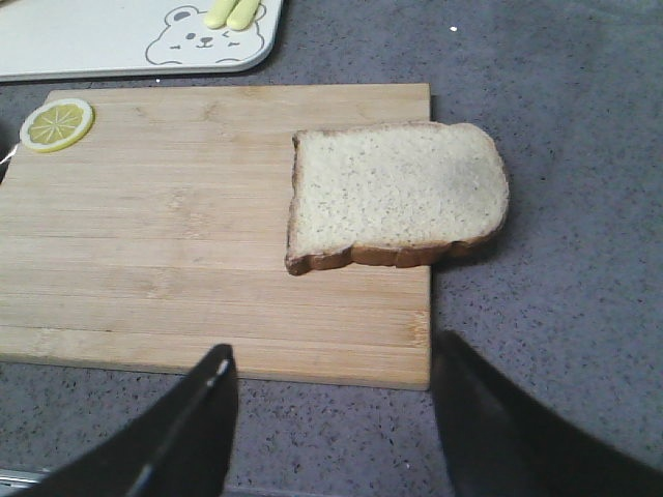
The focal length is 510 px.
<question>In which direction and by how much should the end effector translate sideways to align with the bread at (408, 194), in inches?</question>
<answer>right: 1.8 inches</answer>
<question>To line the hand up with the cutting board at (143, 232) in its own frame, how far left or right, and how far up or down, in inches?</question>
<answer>left: 5.2 inches, then down: 1.9 inches</answer>
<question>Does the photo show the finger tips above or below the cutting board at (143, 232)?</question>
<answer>below</answer>
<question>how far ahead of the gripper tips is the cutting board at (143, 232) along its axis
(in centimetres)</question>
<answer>~23.0 centimetres</answer>
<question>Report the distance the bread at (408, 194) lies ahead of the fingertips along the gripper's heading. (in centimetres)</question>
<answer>~21.2 centimetres</answer>
